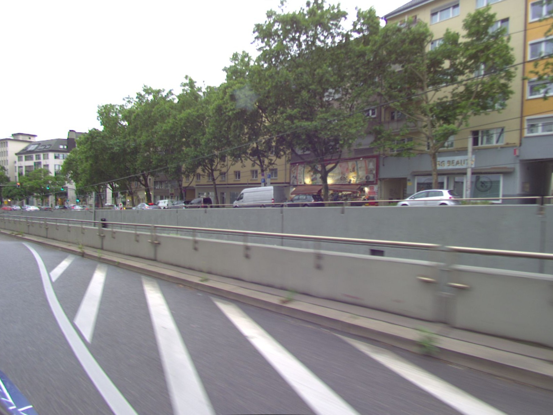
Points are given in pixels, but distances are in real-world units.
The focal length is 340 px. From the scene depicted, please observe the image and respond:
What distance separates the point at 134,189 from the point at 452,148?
68604mm

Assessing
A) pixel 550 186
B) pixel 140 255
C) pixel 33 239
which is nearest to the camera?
pixel 140 255

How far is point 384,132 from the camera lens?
28202 millimetres

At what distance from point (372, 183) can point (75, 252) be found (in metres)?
29.9

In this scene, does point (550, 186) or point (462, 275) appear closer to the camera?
point (462, 275)

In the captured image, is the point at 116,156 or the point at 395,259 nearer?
the point at 395,259

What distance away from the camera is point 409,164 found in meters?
32.8

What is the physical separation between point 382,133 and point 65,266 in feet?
83.5

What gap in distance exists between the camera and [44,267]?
28.5 ft

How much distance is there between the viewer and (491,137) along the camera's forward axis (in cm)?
2834

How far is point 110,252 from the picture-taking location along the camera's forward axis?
33.1ft

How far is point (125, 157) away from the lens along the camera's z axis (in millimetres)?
54934

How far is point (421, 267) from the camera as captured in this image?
12.2 metres

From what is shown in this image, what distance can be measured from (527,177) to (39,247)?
112ft

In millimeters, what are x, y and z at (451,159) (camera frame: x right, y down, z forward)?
(15149, -4049, 30066)

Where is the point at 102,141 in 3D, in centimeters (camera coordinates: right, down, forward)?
(-2619, -961, 5156)

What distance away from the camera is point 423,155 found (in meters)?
31.9

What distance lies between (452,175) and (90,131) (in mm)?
50308

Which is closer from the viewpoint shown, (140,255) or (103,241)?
(140,255)

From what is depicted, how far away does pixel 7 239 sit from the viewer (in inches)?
659

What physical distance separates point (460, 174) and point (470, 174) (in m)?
1.40

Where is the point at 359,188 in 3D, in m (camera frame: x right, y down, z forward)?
(8.85, -1.99, 37.00)

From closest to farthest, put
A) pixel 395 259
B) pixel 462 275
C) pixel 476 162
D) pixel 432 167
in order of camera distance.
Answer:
pixel 462 275
pixel 395 259
pixel 432 167
pixel 476 162
